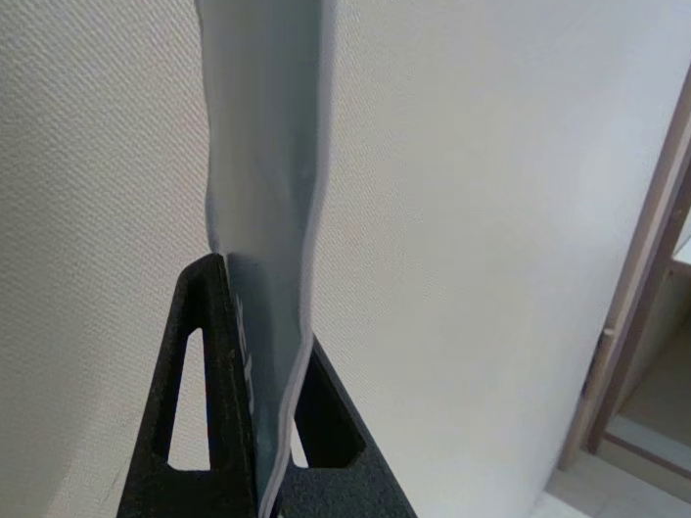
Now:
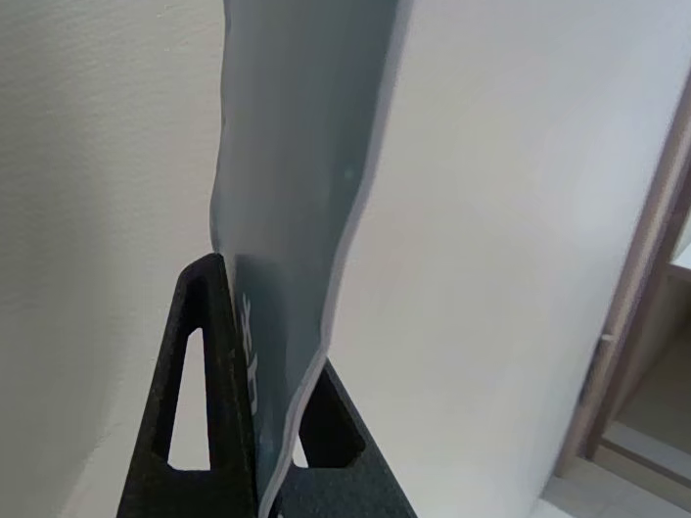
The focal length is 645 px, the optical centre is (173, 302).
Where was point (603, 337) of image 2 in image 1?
[605, 332]
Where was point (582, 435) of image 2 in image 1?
[585, 429]
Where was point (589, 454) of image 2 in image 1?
[592, 448]
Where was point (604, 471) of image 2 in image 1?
[607, 464]
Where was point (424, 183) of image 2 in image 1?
[430, 182]
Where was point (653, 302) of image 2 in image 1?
[654, 297]
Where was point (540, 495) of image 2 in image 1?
[544, 489]
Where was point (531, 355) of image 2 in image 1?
[534, 349]
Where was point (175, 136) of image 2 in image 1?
[199, 140]
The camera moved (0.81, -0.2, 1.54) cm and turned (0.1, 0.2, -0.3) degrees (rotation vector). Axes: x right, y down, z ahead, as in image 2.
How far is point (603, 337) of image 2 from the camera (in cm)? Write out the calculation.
Match in image 1: (605, 332)
Lens distortion: small
Without the rotation = (605, 332) rotated by (-0.1, -0.2, 0.3) degrees = (602, 335)
Disparity in y = 335 − 337 = -2 px, too small to triangulate
Depth by eye ≈ 88.0 cm
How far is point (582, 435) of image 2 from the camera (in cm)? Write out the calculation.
Match in image 1: (585, 429)
Lens distortion: small
Without the rotation = (585, 429) rotated by (-0.1, -0.2, 0.3) degrees = (581, 432)
Disparity in y = 432 − 435 = -3 px, too small to triangulate
Depth by eye ≈ 98.4 cm
